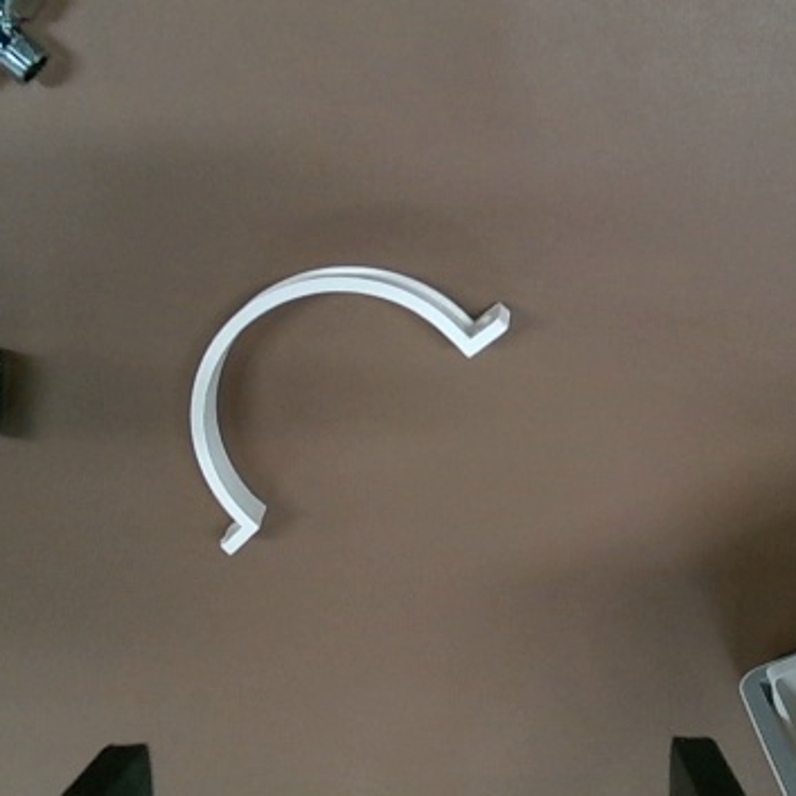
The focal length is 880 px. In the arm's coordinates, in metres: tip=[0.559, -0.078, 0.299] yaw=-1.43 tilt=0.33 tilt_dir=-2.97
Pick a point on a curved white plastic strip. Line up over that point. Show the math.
Curved white plastic strip: at (391, 287)
Going straight down, the gripper lands at: (442, 321)
Error right in the image ≈ -0.024 m
Error up in the image ≈ 0.016 m
Image right, in the arm's axes = (cos(yaw), sin(yaw)) = (cos(-1.43), sin(-1.43)) = (0.140, -0.990)
Image up, in the arm's axes = (-sin(yaw), cos(yaw)) = (0.990, 0.140)
Move = error right × image right + error up × image up = -0.024 × (0.140, -0.990) + 0.016 × (0.990, 0.140) = (0.012, 0.026) m
New position = tip + move = (0.559, -0.078) + (0.012, 0.026) = (0.571, -0.052) m
Distance to move = √(0.012² + 0.026²) = 0.029 m
Lined up before moving (within 0.02 m)? 0.029 ≥ 0.02, so no
